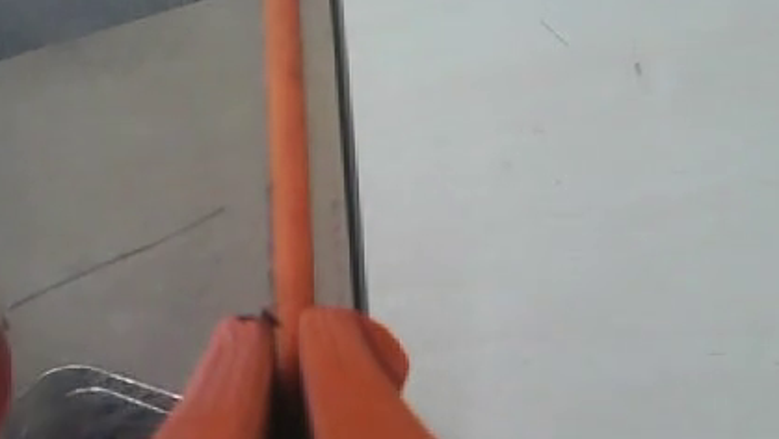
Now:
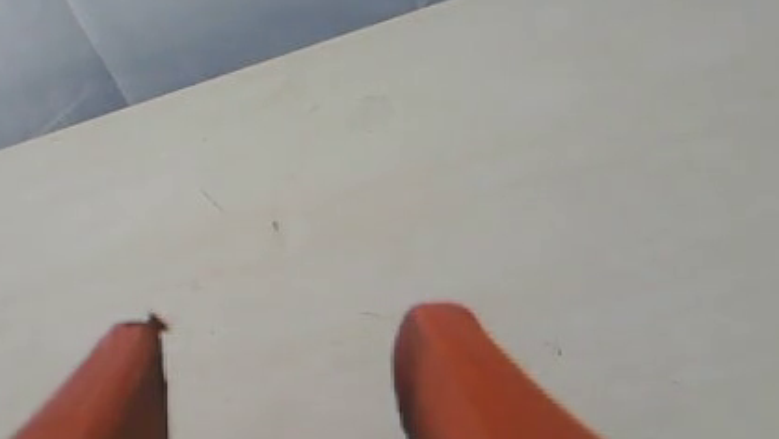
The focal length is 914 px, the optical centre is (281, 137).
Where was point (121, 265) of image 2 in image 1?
[446, 99]
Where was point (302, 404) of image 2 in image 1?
[673, 276]
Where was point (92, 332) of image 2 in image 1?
[414, 167]
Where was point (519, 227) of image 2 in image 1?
out of view
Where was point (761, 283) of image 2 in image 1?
out of view
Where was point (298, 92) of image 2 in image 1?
out of view
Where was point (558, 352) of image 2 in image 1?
out of view
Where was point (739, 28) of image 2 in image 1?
out of view
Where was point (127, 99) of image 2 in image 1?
out of view
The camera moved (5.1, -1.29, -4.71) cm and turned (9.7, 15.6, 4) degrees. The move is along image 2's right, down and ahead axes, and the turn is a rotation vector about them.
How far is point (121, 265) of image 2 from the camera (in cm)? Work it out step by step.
Same point in image 1: (446, 99)
Lens distortion: small
Corrected for the turn = (446, 99) rotated by (-9.7, -15.6, -4) degrees = (197, 252)
Parallax in x = 197 − 121 = 76 px
Pixels from centre = 197 − 281 = -84 px
Depth = (focal length × move right − pixels from centre × move ahead) ÷ parallax = (914 × 5.1 − (-84) × (-4.71)) ÷ 76 = (4661.4 − 395.64) ÷ 76 = 4265.76 ÷ 76 = 56.1 cm
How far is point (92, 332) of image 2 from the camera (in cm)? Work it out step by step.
Same point in image 1: (414, 167)
Lens distortion: small
Corrected for the turn = (414, 167) rotated by (-9.7, -15.6, -4) degrees = (171, 324)
Parallax in x = 171 − 92 = 79 px
Pixels from centre = 171 − 281 = -110 px
Depth = (focal length × move right − pixels from centre × move ahead) ÷ parallax = (914 × 5.1 − (-110) × (-4.71)) ÷ 79 = (4661.4 − 518.1) ÷ 79 = 4143.3 ÷ 79 = 52.4 cm
